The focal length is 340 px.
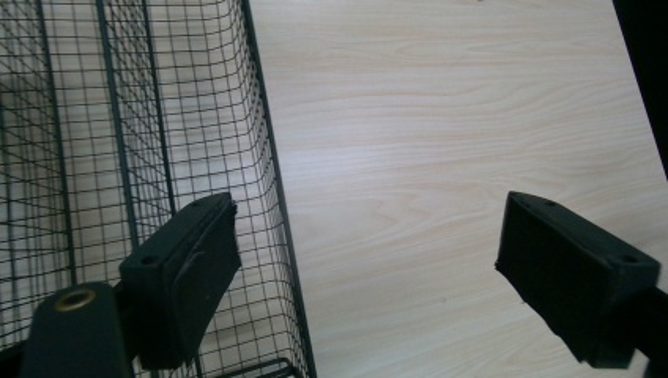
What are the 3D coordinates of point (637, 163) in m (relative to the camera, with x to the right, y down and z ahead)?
(0.412, -0.036, 0.461)

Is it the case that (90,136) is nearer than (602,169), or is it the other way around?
(90,136)

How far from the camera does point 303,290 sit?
0.998ft

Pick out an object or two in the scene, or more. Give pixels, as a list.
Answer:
- mesh [95, 158]

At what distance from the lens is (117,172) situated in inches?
10.89

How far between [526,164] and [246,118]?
12.73 inches

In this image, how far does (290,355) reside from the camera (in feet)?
0.960

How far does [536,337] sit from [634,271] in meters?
0.379

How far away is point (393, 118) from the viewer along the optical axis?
359 millimetres

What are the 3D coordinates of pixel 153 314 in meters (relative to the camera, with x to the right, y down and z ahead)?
(-0.034, 0.024, 0.065)

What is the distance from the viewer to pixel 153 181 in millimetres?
283

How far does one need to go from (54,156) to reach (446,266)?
36.1 centimetres

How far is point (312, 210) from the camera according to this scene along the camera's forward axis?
1.045ft

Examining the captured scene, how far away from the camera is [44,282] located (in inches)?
9.96

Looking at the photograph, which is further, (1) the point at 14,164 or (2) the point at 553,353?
(2) the point at 553,353

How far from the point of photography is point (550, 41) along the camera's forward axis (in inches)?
17.67

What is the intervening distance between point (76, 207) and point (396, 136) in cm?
29.0

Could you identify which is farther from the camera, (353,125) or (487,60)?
(487,60)
